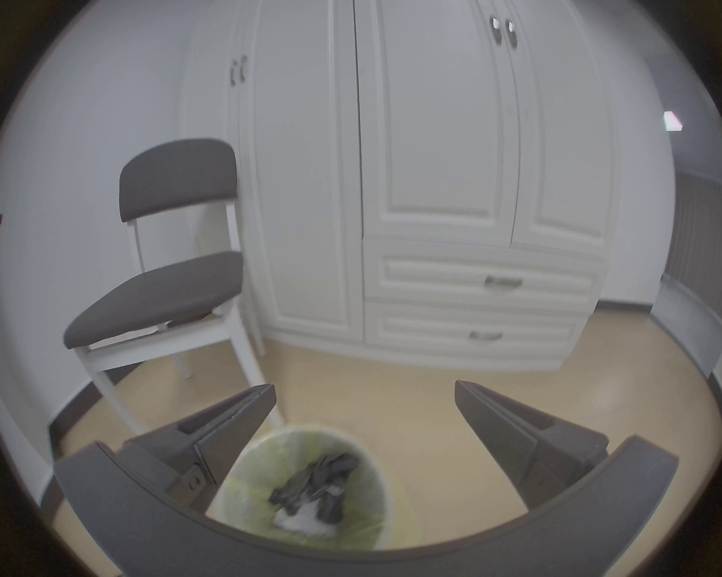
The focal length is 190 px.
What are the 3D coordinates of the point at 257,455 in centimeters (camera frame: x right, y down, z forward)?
(-15.8, 25.2, 21.5)

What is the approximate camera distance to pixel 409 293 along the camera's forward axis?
55.4 cm

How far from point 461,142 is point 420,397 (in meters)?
0.712

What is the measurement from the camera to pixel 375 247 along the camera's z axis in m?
0.523

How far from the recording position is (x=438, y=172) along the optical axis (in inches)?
16.11

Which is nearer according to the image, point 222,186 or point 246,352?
point 246,352

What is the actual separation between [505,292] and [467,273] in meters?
0.133

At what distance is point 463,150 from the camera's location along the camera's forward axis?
0.370 meters

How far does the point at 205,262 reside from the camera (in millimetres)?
401

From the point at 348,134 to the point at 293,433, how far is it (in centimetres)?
64.0

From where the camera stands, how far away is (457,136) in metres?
0.359

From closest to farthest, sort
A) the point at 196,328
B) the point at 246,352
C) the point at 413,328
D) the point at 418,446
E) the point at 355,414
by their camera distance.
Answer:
1. the point at 196,328
2. the point at 246,352
3. the point at 418,446
4. the point at 355,414
5. the point at 413,328

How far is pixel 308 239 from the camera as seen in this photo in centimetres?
56.4

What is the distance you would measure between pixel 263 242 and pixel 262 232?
3.5 centimetres

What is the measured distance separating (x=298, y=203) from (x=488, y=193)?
51.1 cm

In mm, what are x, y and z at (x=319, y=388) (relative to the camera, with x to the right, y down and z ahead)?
(-136, 328, 593)

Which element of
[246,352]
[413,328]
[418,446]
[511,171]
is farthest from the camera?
[413,328]

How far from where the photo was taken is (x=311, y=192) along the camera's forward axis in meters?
0.501

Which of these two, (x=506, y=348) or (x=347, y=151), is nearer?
(x=347, y=151)

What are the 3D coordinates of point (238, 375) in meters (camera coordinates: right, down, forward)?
(-0.455, 0.323, 0.616)

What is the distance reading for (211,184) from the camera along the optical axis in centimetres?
43.1

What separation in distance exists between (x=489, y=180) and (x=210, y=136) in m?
0.912

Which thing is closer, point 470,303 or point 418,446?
point 418,446
